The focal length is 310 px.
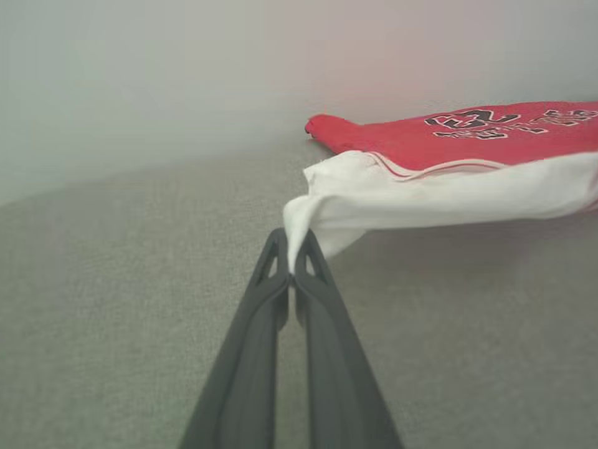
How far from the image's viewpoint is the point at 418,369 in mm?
157

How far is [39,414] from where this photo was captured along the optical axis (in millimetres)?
161

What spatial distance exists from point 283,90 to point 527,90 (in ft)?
1.325

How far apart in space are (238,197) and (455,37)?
1.262ft

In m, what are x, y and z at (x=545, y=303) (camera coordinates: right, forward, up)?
(0.146, 0.175, -0.047)

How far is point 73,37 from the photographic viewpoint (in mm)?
336

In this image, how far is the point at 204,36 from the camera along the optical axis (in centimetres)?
36.7

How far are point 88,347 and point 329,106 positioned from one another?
0.403 metres

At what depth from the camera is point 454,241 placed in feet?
0.699

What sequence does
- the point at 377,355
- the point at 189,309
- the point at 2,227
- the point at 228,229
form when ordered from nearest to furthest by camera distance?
the point at 377,355, the point at 189,309, the point at 228,229, the point at 2,227

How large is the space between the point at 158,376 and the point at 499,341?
0.612 feet

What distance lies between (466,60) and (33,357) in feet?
1.904

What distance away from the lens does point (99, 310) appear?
0.672ft

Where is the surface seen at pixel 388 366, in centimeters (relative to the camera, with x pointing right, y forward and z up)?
(4.7, 16.0, -7.4)

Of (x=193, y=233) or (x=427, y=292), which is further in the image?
(x=193, y=233)

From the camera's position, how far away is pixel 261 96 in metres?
0.426

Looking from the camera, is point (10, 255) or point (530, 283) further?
point (10, 255)

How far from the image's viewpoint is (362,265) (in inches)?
8.16

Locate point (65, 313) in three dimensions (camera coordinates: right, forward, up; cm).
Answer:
(-15.8, 20.6, -6.1)

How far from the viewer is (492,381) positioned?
0.492 ft

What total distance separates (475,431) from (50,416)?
215mm

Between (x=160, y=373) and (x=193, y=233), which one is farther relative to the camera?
(x=193, y=233)

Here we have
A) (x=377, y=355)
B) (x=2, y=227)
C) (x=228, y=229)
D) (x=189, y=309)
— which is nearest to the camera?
(x=377, y=355)
